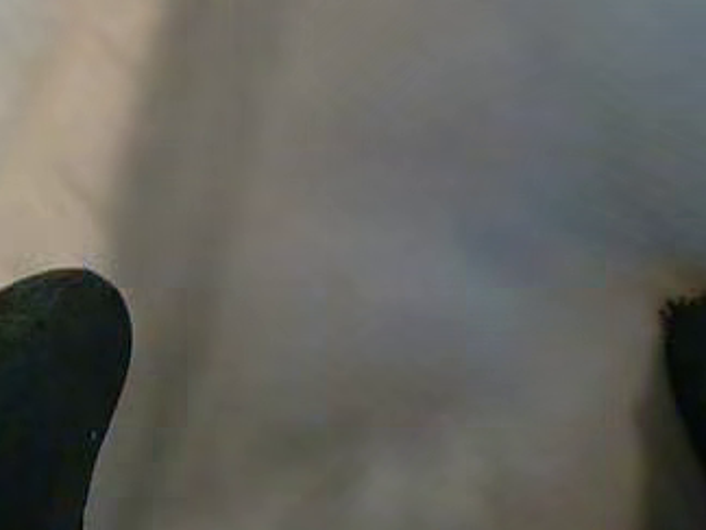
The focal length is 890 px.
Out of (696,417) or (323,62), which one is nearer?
(696,417)

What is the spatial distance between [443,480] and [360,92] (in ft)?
0.161

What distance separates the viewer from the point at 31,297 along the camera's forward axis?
90 millimetres

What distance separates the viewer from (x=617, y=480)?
97 millimetres

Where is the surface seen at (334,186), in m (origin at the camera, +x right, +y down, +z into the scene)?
(-0.002, -0.009, 0.106)

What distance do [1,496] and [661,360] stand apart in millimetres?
72

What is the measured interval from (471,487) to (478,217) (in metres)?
0.032

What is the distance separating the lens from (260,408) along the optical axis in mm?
100

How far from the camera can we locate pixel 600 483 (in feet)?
0.318

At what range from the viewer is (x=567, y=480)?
9.7cm

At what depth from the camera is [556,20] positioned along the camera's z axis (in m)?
0.115

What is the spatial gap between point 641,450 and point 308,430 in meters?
0.036

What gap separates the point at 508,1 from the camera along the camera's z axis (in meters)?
0.116

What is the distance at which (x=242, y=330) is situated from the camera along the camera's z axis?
10.3 centimetres

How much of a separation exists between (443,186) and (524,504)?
0.038 metres

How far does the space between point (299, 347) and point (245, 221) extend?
0.017 meters

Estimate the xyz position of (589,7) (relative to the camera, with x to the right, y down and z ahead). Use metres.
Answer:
(0.030, -0.033, 0.115)

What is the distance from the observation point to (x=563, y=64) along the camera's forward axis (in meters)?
0.114

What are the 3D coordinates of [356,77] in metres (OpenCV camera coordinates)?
(0.000, -0.024, 0.115)
